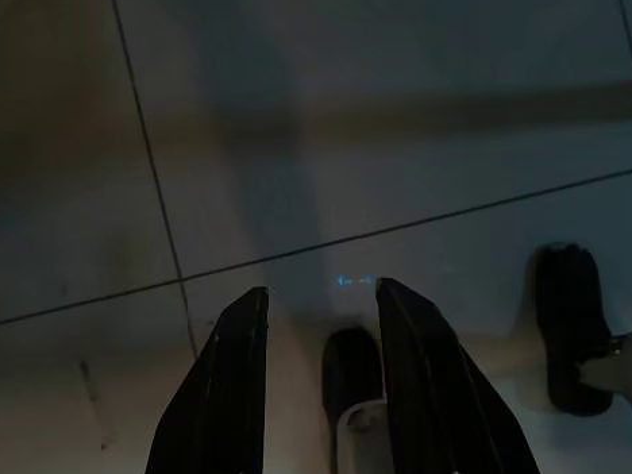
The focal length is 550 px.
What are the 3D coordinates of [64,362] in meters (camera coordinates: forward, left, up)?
(0.630, 0.299, -0.150)

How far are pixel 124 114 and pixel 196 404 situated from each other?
0.637 metres

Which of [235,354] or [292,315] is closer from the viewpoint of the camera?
[235,354]

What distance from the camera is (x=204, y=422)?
0.244 feet

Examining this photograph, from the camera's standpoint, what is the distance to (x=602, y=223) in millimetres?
654

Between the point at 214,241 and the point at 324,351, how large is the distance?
0.185 meters

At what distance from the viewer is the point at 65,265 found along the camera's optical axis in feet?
2.088

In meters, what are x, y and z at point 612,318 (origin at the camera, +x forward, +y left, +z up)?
(0.656, -0.342, -0.094)

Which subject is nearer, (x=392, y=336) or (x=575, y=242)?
(x=392, y=336)

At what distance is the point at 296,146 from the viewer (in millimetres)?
649

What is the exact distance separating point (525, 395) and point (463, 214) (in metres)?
0.224

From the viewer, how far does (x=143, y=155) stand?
64.7 cm

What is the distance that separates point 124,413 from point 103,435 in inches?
1.43

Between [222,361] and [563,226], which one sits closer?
[222,361]

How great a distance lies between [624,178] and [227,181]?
46.8 cm

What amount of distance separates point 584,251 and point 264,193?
0.371 m

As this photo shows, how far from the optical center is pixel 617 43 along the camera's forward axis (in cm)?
66.1

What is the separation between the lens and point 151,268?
0.640m

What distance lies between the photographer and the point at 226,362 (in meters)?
0.084

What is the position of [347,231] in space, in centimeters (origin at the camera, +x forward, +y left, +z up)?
(64.9, -3.6, 0.6)

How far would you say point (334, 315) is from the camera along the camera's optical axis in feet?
2.133
